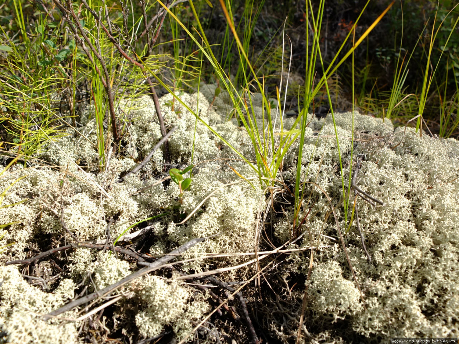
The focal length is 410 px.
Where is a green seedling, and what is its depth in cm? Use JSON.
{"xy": [180, 179], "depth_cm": 56.5}
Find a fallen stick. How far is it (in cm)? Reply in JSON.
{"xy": [126, 278], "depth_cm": 49.3}
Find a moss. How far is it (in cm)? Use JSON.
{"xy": [166, 306], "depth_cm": 48.6}
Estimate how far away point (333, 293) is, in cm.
50.0
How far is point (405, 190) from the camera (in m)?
0.593
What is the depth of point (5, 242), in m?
0.548
